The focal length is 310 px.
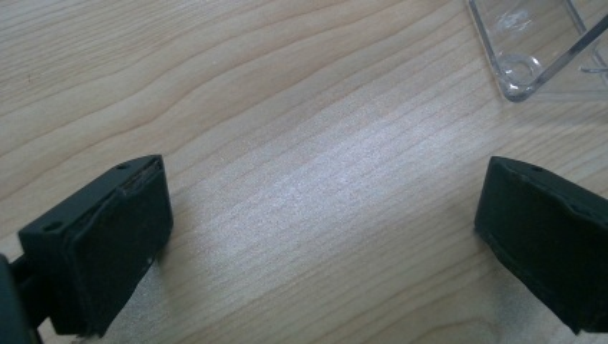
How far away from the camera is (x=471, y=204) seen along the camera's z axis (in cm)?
10.0

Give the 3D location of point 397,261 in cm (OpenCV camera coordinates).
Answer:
(2.8, 2.7, 9.3)

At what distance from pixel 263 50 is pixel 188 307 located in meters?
0.094

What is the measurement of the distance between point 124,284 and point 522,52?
0.517 ft

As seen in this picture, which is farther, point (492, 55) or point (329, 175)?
point (492, 55)

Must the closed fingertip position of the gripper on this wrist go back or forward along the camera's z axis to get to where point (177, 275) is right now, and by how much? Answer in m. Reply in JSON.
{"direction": "back", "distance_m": 0.017}

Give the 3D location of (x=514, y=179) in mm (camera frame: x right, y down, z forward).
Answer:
(49, 2, 73)

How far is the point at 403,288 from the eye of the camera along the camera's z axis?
0.090m

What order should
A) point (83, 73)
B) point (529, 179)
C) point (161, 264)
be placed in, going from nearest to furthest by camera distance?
point (529, 179) < point (161, 264) < point (83, 73)

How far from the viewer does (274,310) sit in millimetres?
88

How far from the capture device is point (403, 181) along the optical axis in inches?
4.04

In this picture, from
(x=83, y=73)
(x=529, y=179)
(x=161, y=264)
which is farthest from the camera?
(x=83, y=73)

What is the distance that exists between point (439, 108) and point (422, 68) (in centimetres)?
1.9

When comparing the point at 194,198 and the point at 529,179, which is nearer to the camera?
the point at 529,179

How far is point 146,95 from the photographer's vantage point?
114mm

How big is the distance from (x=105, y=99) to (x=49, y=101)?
20 millimetres

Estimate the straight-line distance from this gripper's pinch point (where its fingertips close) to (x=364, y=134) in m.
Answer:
0.019

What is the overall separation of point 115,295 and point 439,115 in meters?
0.111

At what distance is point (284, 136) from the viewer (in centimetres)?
10.8

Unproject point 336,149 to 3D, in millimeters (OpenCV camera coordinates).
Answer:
(11, -8, 107)

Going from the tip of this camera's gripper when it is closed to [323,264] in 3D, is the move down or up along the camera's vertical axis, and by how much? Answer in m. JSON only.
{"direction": "down", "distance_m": 0.032}

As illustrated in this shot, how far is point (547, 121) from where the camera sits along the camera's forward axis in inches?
4.43

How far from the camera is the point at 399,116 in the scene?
112 millimetres

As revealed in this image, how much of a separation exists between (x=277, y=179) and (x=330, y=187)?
1.8cm

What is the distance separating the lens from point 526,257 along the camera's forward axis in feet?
0.233

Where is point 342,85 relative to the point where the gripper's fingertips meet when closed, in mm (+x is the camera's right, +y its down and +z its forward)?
(10, -28, 9)

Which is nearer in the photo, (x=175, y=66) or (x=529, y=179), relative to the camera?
(x=529, y=179)
